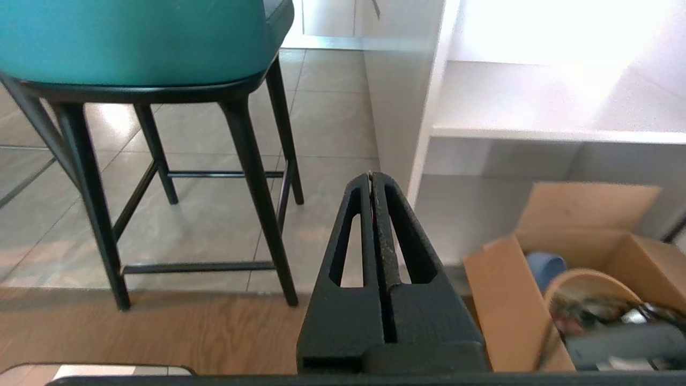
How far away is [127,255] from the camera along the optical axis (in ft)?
3.05

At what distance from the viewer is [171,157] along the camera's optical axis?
1.29 metres

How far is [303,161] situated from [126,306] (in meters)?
0.73

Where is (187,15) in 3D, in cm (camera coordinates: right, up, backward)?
(-19.2, 21.4, -40.7)

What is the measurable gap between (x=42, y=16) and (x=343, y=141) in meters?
1.08

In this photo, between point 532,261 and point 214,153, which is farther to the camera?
point 214,153

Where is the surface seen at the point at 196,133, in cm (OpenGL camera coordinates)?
(-63.3, 25.7, -143.6)

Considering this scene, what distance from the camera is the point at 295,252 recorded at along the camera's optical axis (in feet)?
3.15

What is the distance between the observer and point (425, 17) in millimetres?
550

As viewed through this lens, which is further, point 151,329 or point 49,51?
point 151,329

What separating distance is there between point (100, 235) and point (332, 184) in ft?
2.28

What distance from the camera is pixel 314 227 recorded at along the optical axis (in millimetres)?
1036

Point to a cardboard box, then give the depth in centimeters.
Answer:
(567, 251), 77.0 centimeters

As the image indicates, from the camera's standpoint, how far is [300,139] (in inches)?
56.02

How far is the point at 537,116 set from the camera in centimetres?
61.6

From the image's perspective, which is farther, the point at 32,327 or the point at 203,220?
the point at 203,220

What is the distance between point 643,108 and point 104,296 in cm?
125.7

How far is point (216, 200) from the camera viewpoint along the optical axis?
1114 mm
